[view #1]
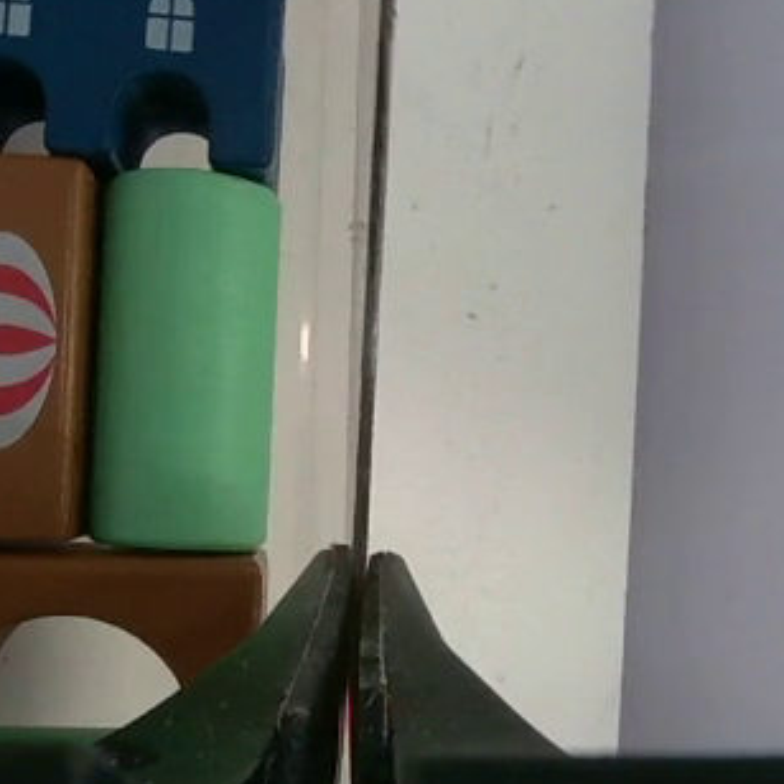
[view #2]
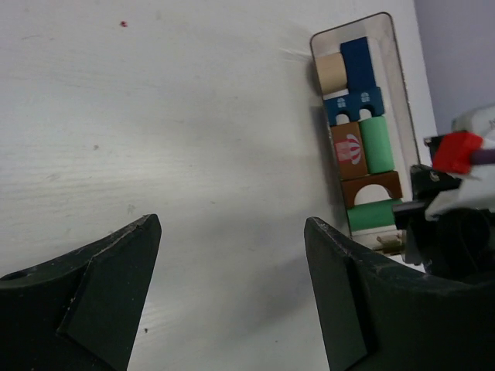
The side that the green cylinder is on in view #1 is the left.
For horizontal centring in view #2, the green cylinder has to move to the left.
